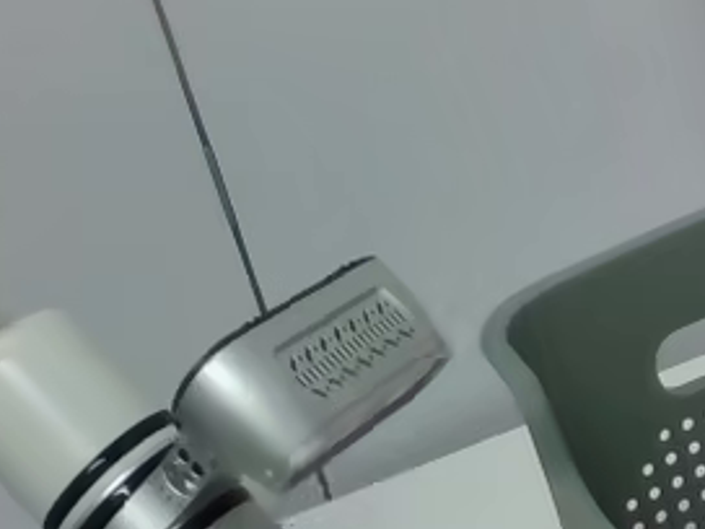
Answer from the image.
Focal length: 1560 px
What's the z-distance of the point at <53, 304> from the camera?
32.2 inches
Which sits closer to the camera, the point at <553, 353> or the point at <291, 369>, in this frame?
the point at <291, 369>
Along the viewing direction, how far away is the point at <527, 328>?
21.7 inches
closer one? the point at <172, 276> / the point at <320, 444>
the point at <320, 444>
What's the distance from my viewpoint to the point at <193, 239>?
32.4 inches
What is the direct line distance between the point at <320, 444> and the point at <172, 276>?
14.3 inches
